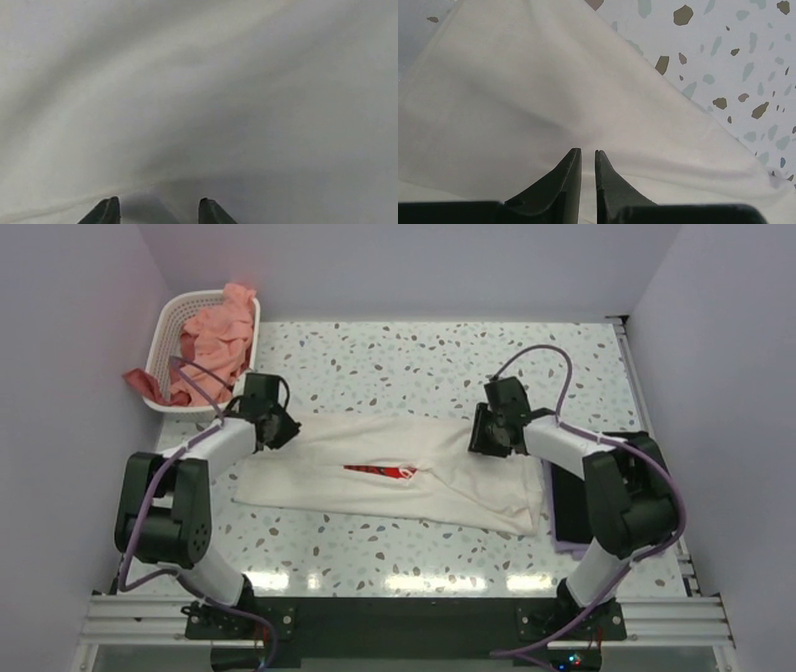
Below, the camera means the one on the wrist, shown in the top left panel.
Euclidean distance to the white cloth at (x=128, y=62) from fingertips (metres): 0.049
